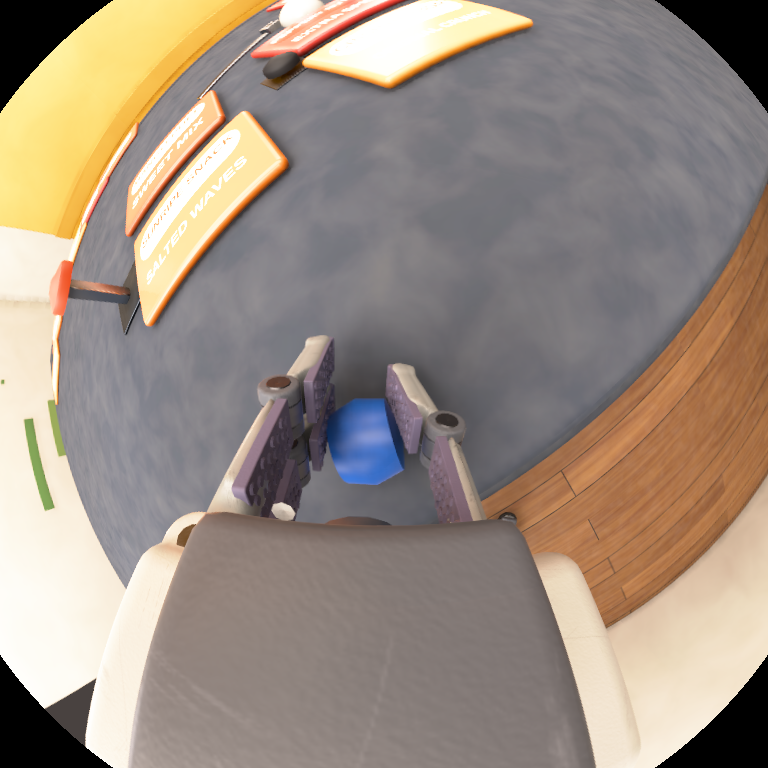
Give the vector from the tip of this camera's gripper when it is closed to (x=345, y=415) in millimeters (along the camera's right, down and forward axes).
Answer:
(-8, 9, -8)

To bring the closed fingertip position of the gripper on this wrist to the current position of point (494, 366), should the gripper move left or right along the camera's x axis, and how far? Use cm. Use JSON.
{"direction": "right", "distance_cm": 6.6}

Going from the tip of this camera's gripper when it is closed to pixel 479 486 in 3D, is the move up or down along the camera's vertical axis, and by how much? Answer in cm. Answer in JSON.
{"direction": "down", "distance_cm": 5.2}

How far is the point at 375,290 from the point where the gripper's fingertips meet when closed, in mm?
61

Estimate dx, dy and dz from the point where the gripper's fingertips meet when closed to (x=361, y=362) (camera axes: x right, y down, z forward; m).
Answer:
(-0.003, -0.017, 0.026)

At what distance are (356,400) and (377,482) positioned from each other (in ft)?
0.13

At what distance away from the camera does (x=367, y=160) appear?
148 mm

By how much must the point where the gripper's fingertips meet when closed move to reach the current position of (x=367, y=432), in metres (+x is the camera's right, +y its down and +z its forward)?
(0.003, 0.015, -0.015)

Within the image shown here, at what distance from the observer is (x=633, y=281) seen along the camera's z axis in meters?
0.11

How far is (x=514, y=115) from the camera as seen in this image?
0.12 m

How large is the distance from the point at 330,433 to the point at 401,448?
3.3 cm

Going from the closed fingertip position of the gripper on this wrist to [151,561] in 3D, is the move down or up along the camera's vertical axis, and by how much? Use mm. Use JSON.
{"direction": "down", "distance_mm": 24}

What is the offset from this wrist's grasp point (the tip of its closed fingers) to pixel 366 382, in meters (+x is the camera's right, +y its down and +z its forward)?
(0.000, -0.006, 0.026)

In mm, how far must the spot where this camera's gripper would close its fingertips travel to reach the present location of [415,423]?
37

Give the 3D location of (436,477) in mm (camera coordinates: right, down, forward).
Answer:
(17, 31, 90)

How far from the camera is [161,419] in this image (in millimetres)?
225

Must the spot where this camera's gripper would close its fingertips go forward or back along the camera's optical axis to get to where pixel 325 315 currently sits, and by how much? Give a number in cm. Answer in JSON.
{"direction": "forward", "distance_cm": 3.0}

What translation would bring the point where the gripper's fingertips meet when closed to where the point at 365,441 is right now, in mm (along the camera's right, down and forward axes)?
(2, 19, -16)

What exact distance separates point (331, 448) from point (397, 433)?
0.03 metres

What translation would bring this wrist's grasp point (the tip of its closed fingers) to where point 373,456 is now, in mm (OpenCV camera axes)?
(5, 25, -16)
